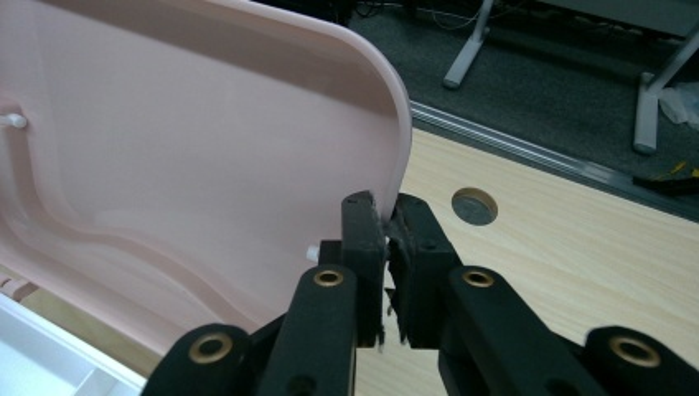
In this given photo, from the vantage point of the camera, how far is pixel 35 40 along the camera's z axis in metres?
0.189

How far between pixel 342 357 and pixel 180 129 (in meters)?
0.158

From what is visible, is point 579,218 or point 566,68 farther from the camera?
point 566,68

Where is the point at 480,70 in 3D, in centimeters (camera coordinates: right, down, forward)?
(58.8, -56.9, 159.4)

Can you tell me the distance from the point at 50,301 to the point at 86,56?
241 millimetres

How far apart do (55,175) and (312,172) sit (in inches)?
6.56

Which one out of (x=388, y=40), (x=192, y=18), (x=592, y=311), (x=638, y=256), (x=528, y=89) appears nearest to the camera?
(x=192, y=18)

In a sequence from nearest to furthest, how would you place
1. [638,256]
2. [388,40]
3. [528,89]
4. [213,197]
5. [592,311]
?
[213,197]
[592,311]
[638,256]
[528,89]
[388,40]

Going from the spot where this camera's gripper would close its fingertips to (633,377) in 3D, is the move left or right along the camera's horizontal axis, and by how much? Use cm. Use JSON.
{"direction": "right", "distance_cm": 3.2}

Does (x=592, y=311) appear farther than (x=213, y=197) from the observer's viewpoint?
Yes

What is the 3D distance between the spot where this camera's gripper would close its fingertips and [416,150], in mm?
334

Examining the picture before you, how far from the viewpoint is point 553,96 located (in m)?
1.511

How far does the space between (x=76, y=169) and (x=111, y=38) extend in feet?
0.259

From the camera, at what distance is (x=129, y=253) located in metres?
0.200

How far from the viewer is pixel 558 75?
159.8 centimetres

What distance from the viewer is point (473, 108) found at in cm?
144.9

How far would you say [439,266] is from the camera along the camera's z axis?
7.6cm

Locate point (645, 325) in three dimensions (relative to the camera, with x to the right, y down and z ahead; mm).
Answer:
(264, 114, 317)

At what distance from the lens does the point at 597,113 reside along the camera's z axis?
1.457 m

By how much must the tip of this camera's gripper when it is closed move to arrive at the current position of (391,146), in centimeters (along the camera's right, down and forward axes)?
(0.6, -2.5, 1.3)

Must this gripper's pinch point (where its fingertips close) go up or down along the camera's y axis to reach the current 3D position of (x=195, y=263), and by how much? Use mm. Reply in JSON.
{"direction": "down", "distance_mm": 29}

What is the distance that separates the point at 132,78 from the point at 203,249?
9.3 centimetres

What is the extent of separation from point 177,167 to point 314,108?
3.42 inches

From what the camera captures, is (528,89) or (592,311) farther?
(528,89)

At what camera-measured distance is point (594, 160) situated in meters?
1.306

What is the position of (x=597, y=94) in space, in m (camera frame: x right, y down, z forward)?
(1.068, -0.441, 1.527)

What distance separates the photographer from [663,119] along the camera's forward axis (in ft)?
4.765
